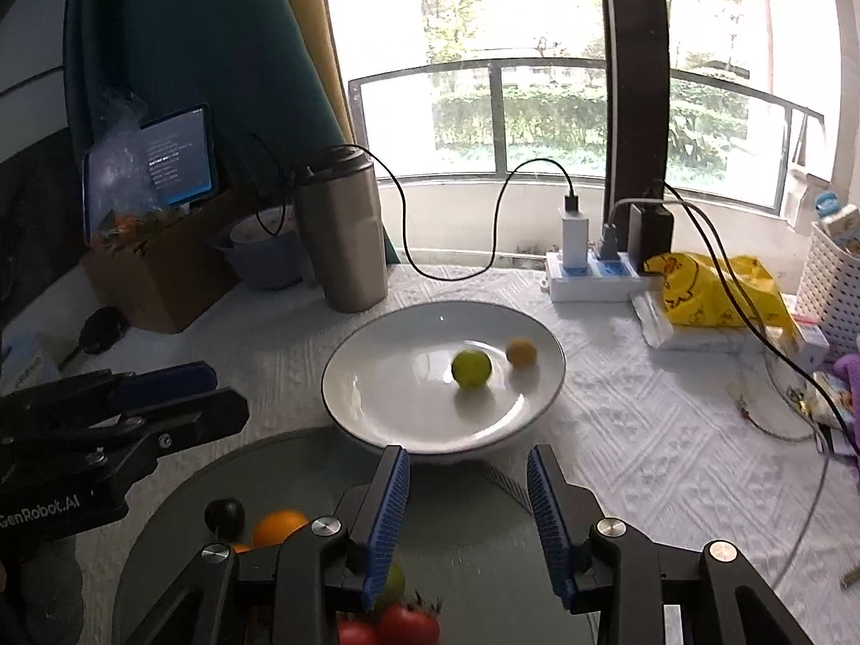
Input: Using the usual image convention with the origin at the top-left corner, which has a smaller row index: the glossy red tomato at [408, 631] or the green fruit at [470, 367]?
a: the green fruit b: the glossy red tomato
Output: a: the green fruit
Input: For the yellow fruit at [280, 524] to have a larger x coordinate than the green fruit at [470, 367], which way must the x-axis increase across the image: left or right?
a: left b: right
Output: a: left
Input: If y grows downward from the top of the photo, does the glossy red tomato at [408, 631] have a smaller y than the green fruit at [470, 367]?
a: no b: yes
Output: a: no
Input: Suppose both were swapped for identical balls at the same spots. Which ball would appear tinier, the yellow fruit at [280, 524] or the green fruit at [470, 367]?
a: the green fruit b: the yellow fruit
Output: a: the green fruit
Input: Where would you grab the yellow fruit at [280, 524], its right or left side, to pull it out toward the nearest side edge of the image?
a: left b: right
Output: a: left
